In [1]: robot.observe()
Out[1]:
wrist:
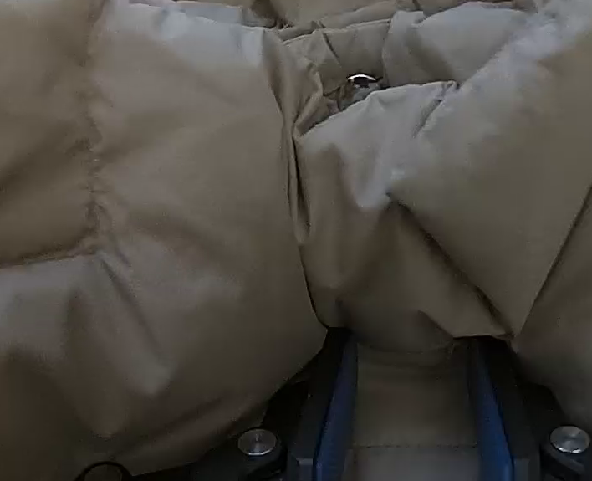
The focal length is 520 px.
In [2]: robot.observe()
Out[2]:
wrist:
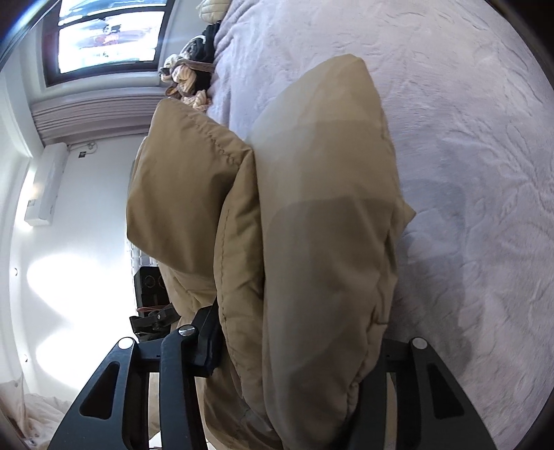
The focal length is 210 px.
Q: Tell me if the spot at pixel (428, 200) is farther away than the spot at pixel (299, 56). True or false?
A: false
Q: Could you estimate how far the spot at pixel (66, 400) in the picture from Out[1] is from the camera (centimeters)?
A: about 6.6 centimetres
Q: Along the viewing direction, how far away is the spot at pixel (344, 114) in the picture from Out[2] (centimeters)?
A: about 6.2 centimetres
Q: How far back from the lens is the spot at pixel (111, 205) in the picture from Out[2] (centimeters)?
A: about 159.4 centimetres
